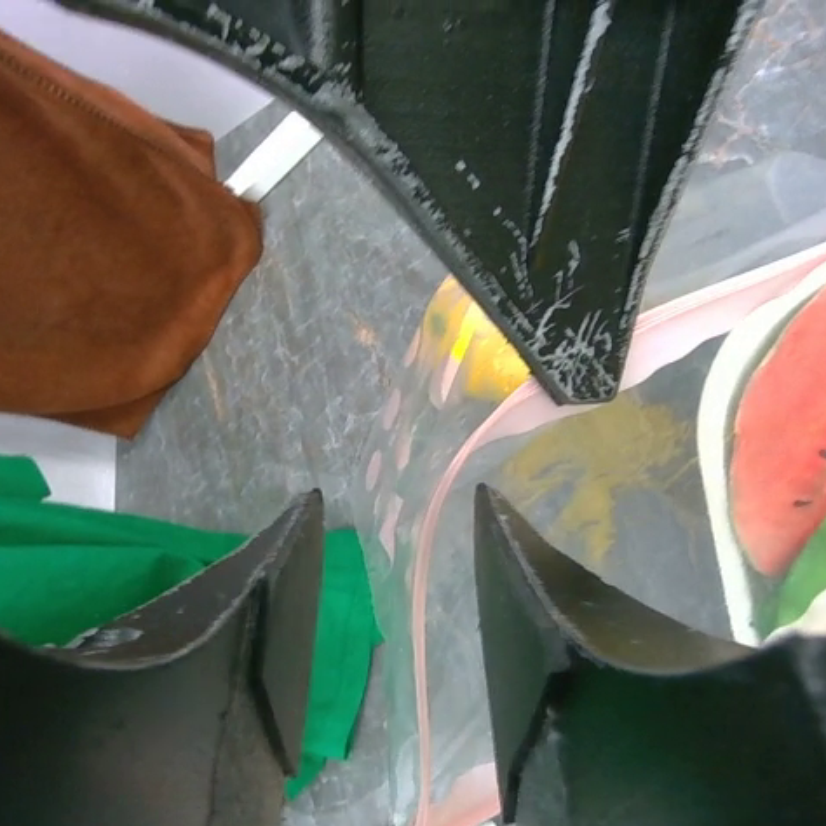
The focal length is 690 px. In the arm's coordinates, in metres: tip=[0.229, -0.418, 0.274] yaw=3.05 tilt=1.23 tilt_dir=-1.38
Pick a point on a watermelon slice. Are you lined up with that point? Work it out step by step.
Watermelon slice: at (819, 413)
Where the gripper would land if it went straight down: (718, 556)
Gap right in the picture ~ 0.064 m
Gap up in the picture ~ 0.043 m
Picture right, in the arm's axes = (cos(yaw), sin(yaw)) = (cos(3.05), sin(3.05)) = (-0.996, 0.091)
Picture up, in the arm's axes = (-sin(yaw), cos(yaw)) = (-0.091, -0.996)
Move = gap right * picture right + gap up * picture up = 0.064 * (-0.996, 0.091) + 0.043 * (-0.091, -0.996) = (-0.068, -0.037) m
New position = tip + move = (0.229, -0.418) + (-0.068, -0.037) = (0.161, -0.455) m
Distance to move = sqrt((-0.068)**2 + (-0.037)**2) = 0.077 m
Lined up (within 0.02 m)? 0.077 >= 0.02, so no
